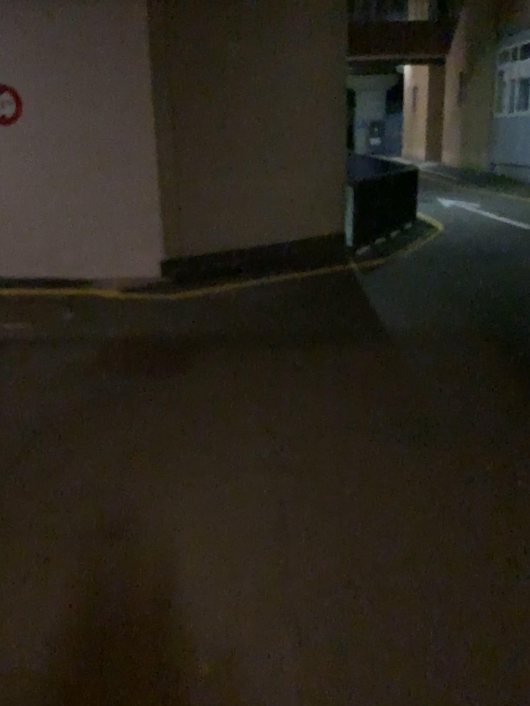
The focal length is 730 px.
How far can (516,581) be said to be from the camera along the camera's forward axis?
2483 millimetres

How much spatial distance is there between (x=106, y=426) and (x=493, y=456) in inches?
78.5

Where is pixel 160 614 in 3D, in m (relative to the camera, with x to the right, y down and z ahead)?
(-0.34, 0.84, 2.34)

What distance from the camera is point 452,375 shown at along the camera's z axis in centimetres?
457

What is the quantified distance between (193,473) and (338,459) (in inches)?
27.2

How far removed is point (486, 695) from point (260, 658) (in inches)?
25.1

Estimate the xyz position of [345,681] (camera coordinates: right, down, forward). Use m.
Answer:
(0.23, 0.93, 2.05)

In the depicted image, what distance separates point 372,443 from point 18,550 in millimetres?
1748

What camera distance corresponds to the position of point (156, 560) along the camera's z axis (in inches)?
104

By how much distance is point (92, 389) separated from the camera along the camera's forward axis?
4.45 meters

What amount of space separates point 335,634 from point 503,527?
93 cm

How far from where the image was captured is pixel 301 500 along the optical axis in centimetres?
309

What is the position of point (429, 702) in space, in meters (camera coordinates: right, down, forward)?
(0.45, 0.95, 1.97)

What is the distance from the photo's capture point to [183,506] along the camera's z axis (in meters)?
3.04

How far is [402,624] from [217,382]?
250cm

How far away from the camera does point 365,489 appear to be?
10.4 feet

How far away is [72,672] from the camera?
2.10 m

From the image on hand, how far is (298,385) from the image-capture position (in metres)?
4.50
